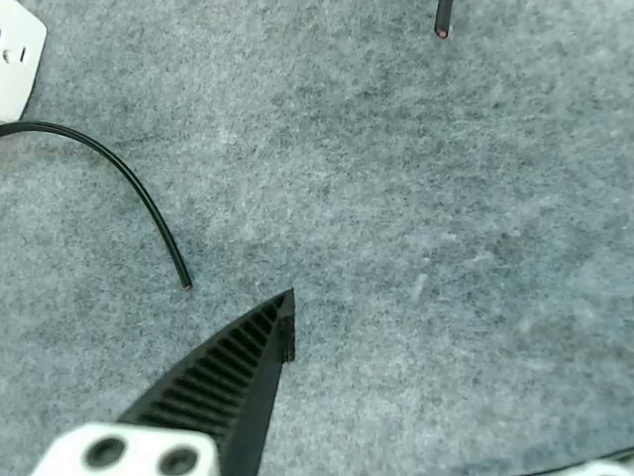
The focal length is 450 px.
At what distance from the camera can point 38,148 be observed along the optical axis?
0.191m

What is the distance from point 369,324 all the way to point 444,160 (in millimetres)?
62

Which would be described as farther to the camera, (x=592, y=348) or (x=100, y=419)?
(x=100, y=419)

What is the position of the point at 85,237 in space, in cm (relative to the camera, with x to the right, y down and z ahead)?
(-9.3, 0.0, 18.2)

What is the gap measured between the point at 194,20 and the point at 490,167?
0.423 ft

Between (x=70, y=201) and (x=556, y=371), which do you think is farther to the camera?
(x=70, y=201)

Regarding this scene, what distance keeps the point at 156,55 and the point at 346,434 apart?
163 mm

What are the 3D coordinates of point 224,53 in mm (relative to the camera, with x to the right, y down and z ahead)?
(-36, -73, 177)

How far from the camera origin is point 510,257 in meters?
0.147

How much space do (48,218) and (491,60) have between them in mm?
182

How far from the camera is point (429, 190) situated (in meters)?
0.154

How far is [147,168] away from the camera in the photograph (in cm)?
17.9

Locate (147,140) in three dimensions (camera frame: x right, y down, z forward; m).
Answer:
(-0.068, -0.039, 0.180)

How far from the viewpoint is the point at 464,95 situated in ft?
0.510

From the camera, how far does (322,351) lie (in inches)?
6.14

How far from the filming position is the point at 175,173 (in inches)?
6.93

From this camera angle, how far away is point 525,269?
14.5 cm

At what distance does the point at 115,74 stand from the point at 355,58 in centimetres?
10.0

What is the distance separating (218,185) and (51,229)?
75 mm

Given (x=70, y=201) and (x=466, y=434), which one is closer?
(x=466, y=434)

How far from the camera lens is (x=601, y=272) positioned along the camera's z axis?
14.1 cm
